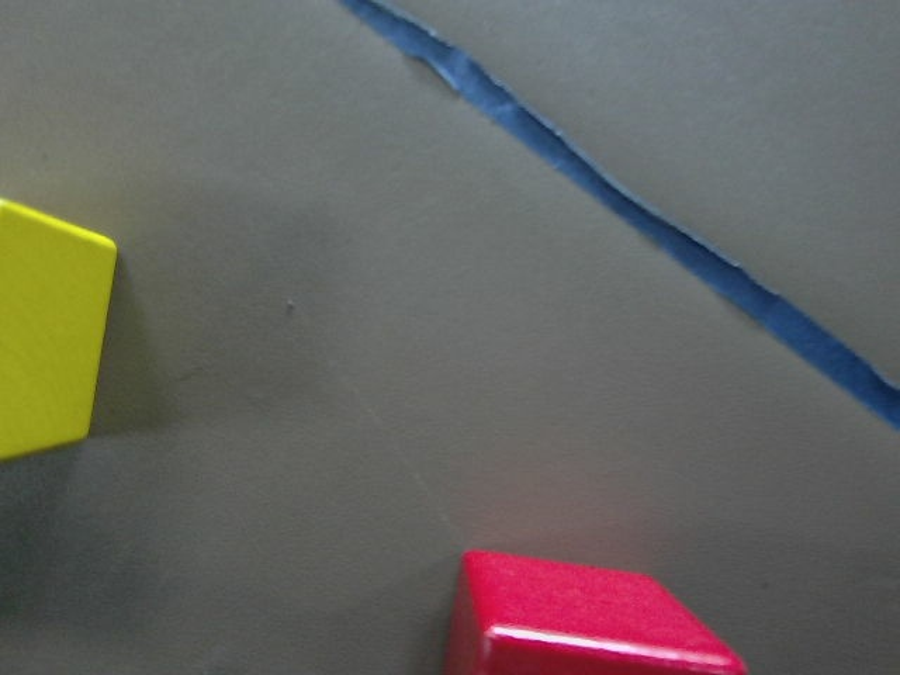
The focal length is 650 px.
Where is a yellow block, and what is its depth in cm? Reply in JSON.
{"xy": [58, 266], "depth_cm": 13.4}
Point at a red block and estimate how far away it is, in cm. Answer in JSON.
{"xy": [529, 615], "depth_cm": 12.6}
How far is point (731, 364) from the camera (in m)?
0.17
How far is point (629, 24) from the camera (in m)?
0.17
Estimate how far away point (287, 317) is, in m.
0.16
